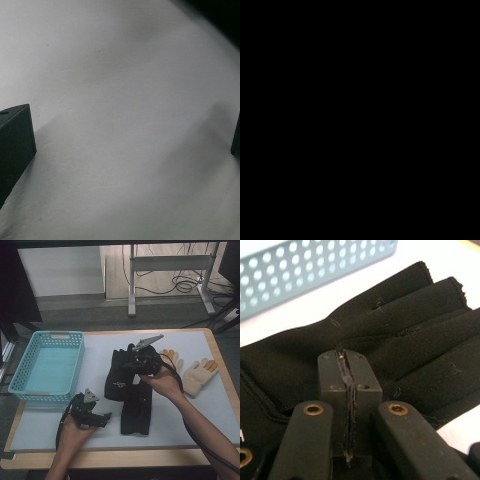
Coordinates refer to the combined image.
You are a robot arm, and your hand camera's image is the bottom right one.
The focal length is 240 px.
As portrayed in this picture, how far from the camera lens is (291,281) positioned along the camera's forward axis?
272 mm

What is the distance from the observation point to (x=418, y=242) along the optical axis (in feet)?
1.18

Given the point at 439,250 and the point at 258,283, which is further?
the point at 439,250

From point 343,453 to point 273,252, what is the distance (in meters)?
0.22

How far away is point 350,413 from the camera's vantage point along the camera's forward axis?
0.262ft

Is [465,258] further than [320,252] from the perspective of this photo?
Yes

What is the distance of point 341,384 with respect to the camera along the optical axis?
3.22 inches

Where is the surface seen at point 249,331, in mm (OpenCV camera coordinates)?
(-130, -34, 266)

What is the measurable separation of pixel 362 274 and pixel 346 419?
27.5 cm

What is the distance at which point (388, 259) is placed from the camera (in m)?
0.34

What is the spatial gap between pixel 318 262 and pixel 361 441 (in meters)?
0.24

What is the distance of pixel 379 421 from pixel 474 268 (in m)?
0.32

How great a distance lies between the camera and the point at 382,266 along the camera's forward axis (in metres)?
0.33

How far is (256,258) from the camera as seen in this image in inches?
8.85

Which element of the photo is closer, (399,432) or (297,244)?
(399,432)

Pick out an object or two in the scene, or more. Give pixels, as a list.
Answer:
- glove (417, 335)

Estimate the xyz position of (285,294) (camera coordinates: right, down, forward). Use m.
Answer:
(-0.091, -0.080, 0.283)

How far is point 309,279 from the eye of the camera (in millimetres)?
285
